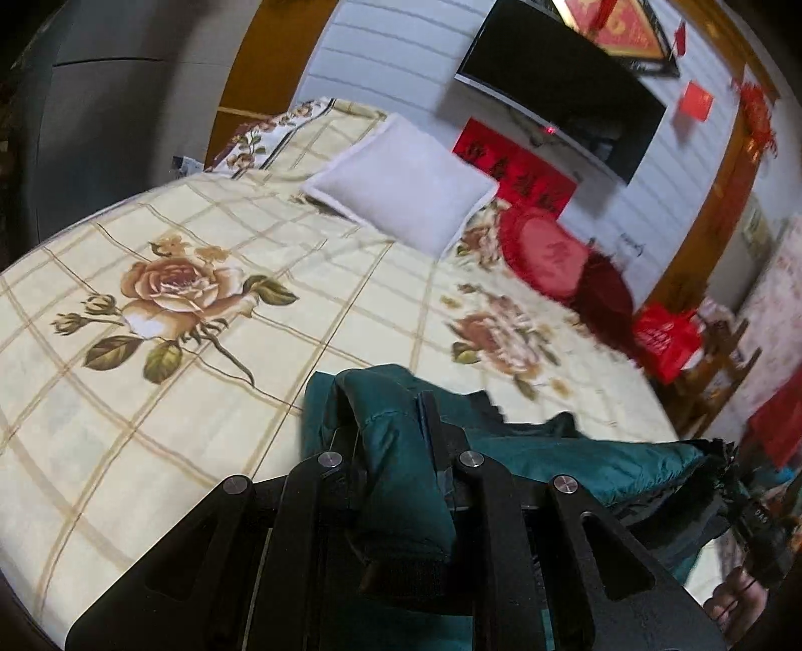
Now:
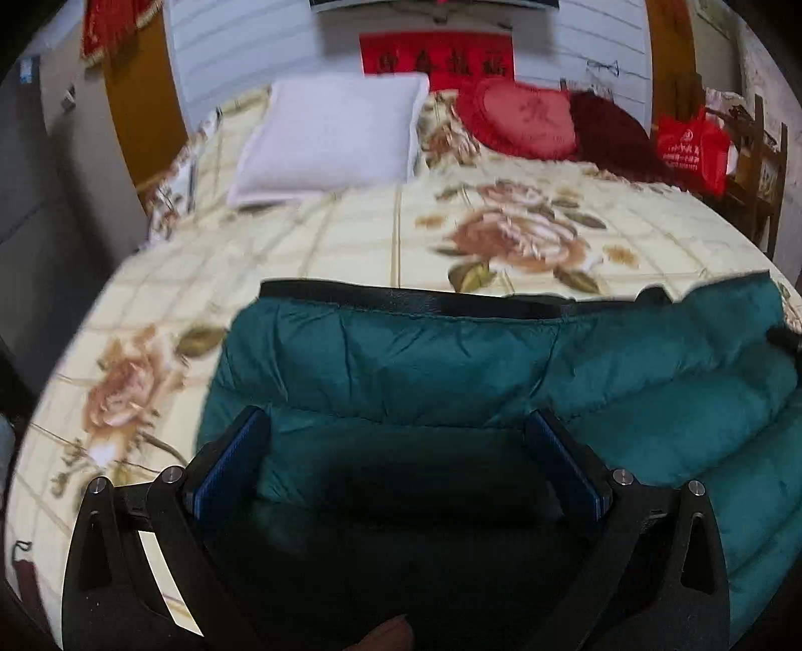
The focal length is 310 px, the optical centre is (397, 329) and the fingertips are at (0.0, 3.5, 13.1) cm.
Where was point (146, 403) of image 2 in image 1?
[207, 308]
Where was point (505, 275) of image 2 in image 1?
[484, 363]
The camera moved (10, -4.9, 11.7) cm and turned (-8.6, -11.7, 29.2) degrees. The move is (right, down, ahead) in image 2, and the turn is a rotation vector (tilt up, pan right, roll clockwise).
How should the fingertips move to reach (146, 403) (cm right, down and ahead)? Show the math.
Same point in image 1: (207, 308)
Lens distortion: too large to triangulate
Depth by eye: about 22.1 cm
Right of the camera: about -24.4 cm
Down from the camera: about 7.2 cm
From the fingertips = (right, down, depth) - fingertips = (-24.4, 7.2, 22.1) - (0.0, 3.5, 13.1) = (-24.4, 3.7, 9.0) cm
If I closed now, would that point be between the fingertips? no
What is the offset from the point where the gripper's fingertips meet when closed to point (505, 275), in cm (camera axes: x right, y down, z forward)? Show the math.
Same point in image 1: (484, 363)
Lens distortion: small
Corrected for the turn = (484, 363) rotated by (8.6, 11.7, -29.2) degrees = (550, 251)
Shift in x = 550 - 505 = 45 px
Pixels from centre = 550 - 397 = 153 px
Depth = (focal length * move right - pixels from centre * move ahead) / shift = (310 * 10 - 153 * 11.7) / 45 = (3100 - 1790.1) / 45 = 1309.9 / 45 = 29.1 cm
Right of the camera: about 10.7 cm
Down from the camera: about -5.4 cm
From the fingertips = (right, down, depth) - fingertips = (10.7, -5.4, 29.1) - (0.0, 3.5, 13.1) = (10.7, -8.9, 16.0) cm
If I closed now, would that point be between the fingertips? no
